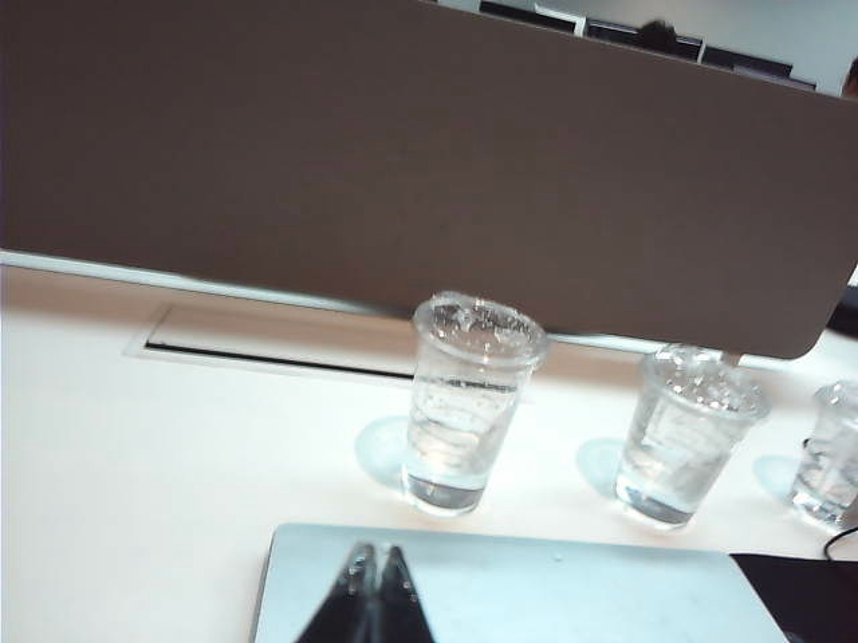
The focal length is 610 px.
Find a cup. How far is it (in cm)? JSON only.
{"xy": [480, 348], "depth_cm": 39.8}
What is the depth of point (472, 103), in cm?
62.3
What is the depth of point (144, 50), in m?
0.574
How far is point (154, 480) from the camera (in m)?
0.434
